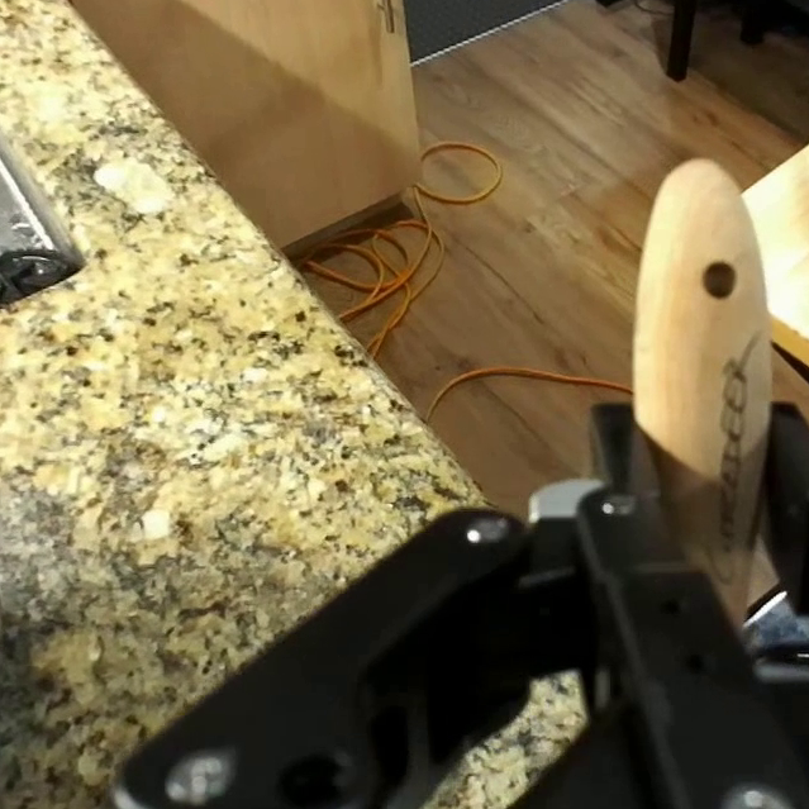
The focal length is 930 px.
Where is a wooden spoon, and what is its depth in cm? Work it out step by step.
Position in the image: (695, 342)
Opposite edges: (632, 384), (772, 384)
Size in pixels = 772 − 632 = 140 px
Real size ≈ 2.3 cm
Depth = focal length × real size / size in pixels = 930 × 2.3 / 140 = 15.3 cm
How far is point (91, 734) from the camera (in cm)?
37.3
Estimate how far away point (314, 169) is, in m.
1.571
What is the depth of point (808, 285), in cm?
48.0
